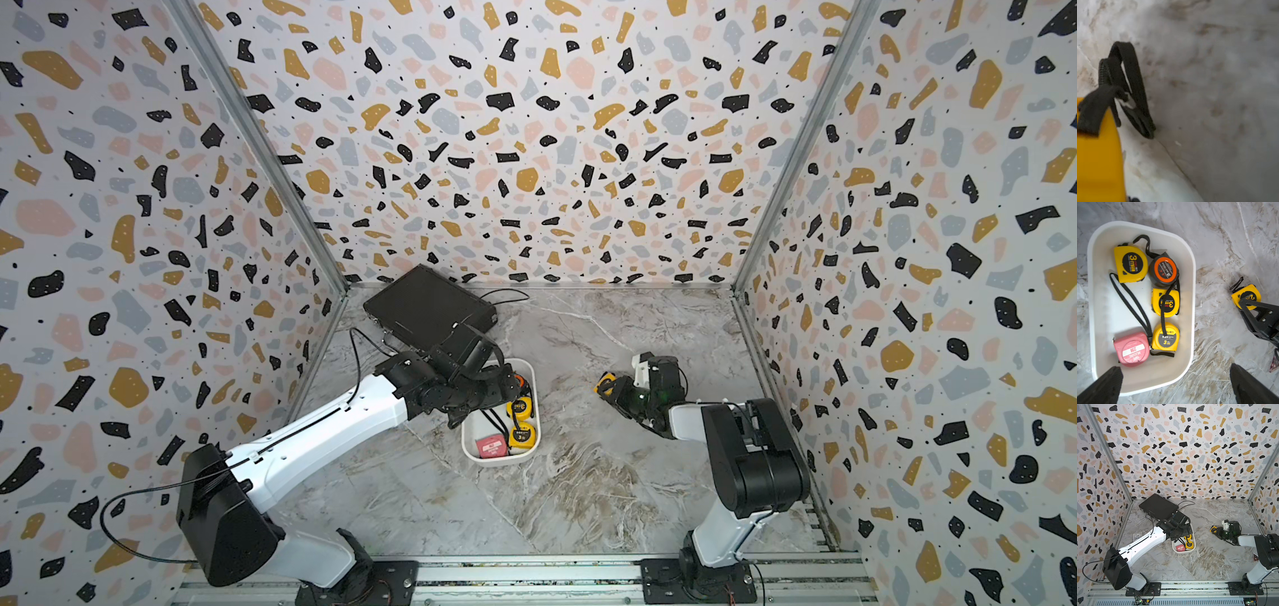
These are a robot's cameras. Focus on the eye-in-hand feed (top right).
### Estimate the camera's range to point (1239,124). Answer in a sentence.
Along the camera's viewing axis, point (1239,124) is 97 millimetres out.

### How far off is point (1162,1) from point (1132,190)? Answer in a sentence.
The distance from point (1132,190) to point (1162,1) is 93 millimetres.

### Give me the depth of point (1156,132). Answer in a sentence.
The distance from the camera to point (1156,132) is 114 millimetres.

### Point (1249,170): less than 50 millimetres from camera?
no

